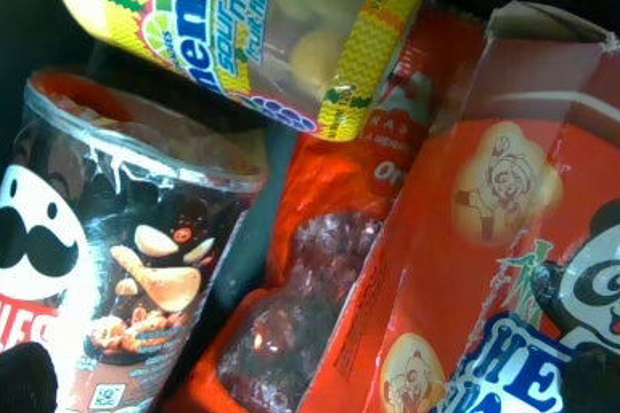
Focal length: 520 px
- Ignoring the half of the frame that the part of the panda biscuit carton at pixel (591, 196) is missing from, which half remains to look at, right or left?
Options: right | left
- right
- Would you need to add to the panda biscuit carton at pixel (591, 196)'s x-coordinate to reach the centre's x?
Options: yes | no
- no
